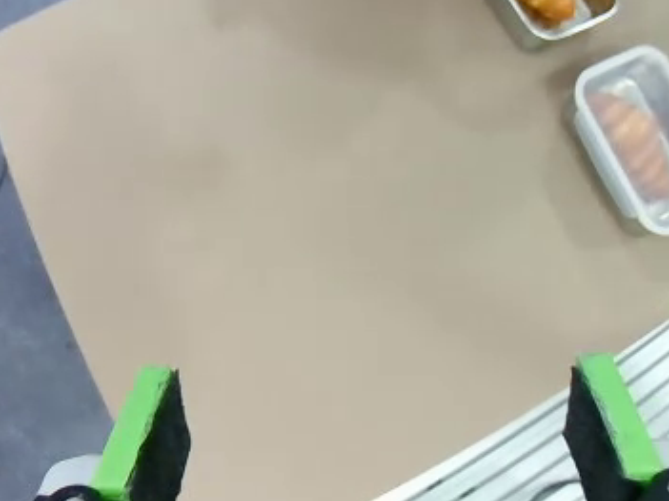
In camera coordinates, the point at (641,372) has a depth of 817 mm.
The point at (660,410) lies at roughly 813 mm from the camera.
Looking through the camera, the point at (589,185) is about 701 mm away.
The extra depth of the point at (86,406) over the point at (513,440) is 677 mm.
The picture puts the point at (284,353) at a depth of 643 mm.
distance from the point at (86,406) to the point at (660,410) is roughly 1180 mm
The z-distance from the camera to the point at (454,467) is 777 mm.
